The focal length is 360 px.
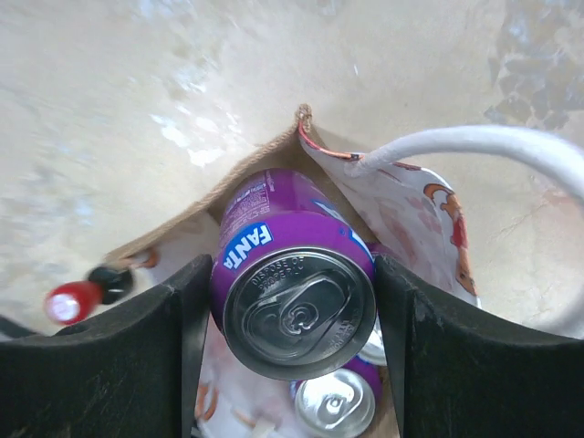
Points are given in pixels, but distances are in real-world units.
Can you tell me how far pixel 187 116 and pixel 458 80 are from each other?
245 mm

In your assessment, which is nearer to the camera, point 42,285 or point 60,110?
point 60,110

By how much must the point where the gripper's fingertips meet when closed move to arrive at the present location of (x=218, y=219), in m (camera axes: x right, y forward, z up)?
(-0.074, 0.191, 0.020)

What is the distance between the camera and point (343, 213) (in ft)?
1.094

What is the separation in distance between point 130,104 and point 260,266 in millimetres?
291

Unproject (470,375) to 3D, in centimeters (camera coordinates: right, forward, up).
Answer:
(3.1, 6.4, -2.7)

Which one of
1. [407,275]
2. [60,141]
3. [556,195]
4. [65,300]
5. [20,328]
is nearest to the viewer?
[407,275]

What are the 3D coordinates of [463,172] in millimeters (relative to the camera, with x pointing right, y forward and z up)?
(148, 321, 47)

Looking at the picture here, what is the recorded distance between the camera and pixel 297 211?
13.0 cm

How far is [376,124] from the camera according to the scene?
32.0 centimetres

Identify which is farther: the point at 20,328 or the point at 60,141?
the point at 20,328

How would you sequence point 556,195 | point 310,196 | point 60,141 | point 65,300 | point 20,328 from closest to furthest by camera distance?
1. point 310,196
2. point 65,300
3. point 556,195
4. point 60,141
5. point 20,328

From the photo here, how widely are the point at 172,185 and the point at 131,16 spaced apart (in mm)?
156

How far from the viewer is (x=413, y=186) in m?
0.199

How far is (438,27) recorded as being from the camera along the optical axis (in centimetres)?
30.4

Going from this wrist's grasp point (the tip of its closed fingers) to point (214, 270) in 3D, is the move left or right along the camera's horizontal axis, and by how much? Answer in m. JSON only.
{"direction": "left", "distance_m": 0.029}

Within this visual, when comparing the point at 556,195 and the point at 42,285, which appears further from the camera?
the point at 42,285

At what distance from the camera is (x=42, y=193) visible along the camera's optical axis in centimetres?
35.6

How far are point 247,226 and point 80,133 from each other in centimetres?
30.1

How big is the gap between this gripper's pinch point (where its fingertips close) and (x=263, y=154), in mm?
62

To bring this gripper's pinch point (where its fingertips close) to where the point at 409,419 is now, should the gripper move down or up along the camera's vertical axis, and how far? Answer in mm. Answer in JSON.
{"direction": "down", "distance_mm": 39}

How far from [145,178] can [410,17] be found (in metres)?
0.280

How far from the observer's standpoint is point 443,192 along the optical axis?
18.8 centimetres

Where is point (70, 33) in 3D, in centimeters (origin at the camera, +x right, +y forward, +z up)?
(-21.1, 32.9, 17.7)

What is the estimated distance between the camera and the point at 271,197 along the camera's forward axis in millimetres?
149

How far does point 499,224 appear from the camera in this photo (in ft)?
1.068

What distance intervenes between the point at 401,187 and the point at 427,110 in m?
0.142
